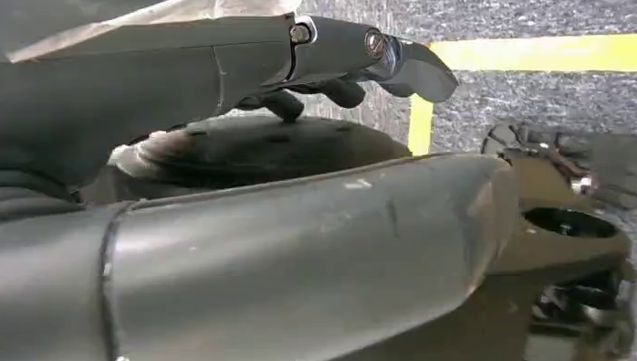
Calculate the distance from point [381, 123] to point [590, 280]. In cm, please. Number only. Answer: 66.8
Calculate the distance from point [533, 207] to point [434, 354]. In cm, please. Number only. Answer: 13.9
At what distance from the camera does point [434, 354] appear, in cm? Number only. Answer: 14.9
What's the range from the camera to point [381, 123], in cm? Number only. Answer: 83.3
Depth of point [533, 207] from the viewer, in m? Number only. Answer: 0.240
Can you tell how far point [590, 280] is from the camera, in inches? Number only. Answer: 7.4
